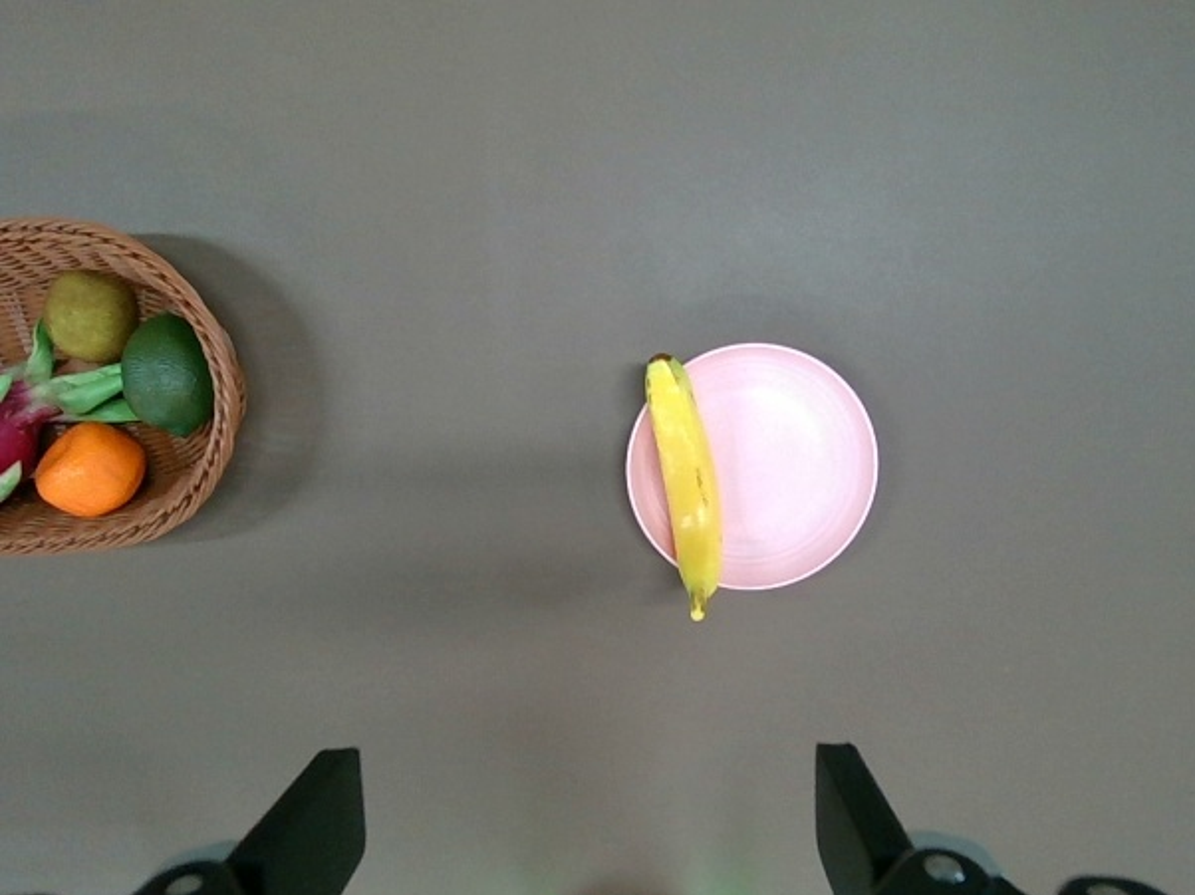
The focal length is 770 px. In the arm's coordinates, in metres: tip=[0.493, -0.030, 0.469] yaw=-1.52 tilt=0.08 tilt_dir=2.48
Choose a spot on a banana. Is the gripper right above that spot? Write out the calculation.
Banana: pixel (685, 457)
Where the gripper would land: (650, 454)
Error right in the picture ≈ 0.027 m
Error up in the picture ≈ 0.003 m
Picture right, in the arm's axes = (cos(yaw), sin(yaw)) = (cos(-1.52), sin(-1.52)) = (0.051, -0.999)
Picture up, in the arm's axes = (-sin(yaw), cos(yaw)) = (0.999, 0.051)
Move = error right · picture right + error up · picture up = 0.027 · (0.051, -0.999) + 0.003 · (0.999, 0.051) = (0.004, -0.027) m
Goal = tip + move = (0.493, -0.030) + (0.004, -0.027) = (0.497, -0.057) m
Distance to move = √(0.004² + (-0.027)²) = 0.027 m
Lined up (within 0.02 m)? 0.027 ≥ 0.02, so no
